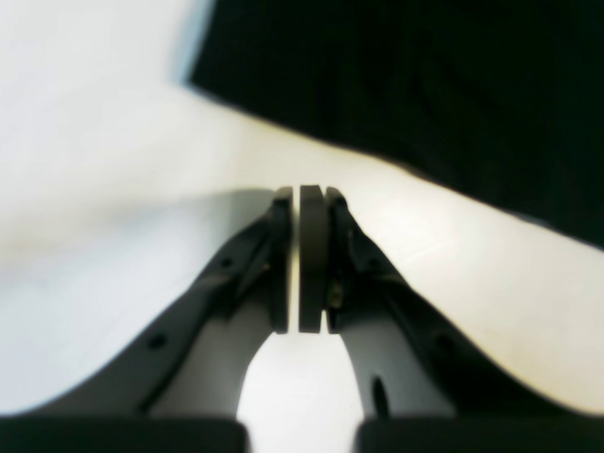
> how far away is pixel column 603, row 394 from the camera in this shot
Report lengths in m. Digits only.
0.189
> How big is the depth gap between pixel column 341, row 158 and pixel column 123, row 180 (m)? Digits only.
0.025
> For this image, determine the depth of pixel column 138, row 256. Report lengths in m. Digits only.
0.107
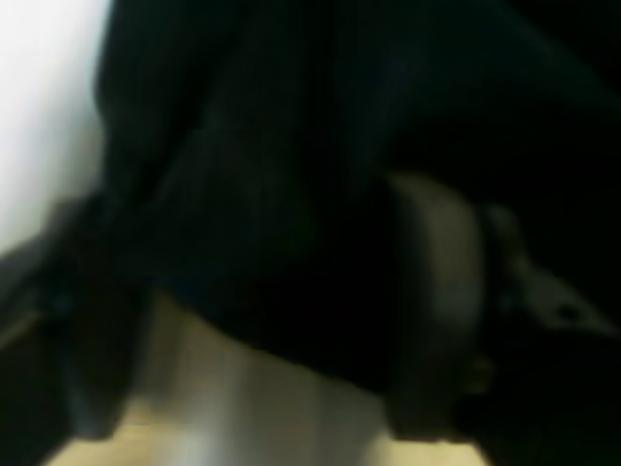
> how far away is pixel column 9, row 36 from the camera in this shot
Report lengths in m. Digits only.
0.112
> For this image, determine the depth of pixel column 40, row 40. Report lengths in m. Digits only.
0.112
